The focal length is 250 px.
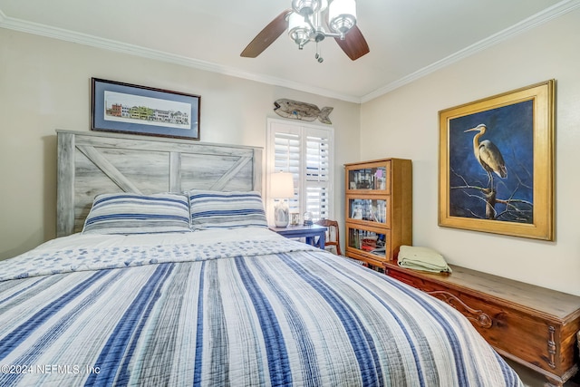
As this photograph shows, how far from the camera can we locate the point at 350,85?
3.27 meters

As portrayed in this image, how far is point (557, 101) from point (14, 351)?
10.1ft

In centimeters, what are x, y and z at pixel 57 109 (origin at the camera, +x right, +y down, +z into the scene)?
(-206, -75, 222)

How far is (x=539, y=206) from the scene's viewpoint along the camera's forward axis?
1.92 meters

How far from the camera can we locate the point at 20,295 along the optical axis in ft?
2.67

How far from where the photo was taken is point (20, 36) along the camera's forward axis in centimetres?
212

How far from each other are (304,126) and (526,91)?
2147 mm

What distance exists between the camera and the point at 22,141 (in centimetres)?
212

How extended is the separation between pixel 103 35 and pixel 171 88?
658 millimetres

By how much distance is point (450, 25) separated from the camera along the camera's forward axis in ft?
6.83

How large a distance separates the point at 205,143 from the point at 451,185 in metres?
2.59

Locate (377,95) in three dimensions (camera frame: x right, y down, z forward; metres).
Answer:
(1.20, -1.35, 3.44)

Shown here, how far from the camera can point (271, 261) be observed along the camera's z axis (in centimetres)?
126

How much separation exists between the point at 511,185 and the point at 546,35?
1.17m

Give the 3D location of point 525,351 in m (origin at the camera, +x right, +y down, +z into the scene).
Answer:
(1.51, 1.01, 1.60)

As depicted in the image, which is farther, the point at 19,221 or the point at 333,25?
the point at 19,221

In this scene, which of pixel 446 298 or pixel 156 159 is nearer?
pixel 446 298

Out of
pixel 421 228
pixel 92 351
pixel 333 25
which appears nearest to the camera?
pixel 92 351

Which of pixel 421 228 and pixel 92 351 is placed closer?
pixel 92 351

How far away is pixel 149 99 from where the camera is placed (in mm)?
2521

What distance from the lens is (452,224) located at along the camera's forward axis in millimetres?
2525

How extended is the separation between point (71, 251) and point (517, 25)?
3.55 meters

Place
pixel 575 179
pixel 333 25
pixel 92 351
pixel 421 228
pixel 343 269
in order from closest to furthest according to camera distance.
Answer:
pixel 92 351 → pixel 343 269 → pixel 333 25 → pixel 575 179 → pixel 421 228
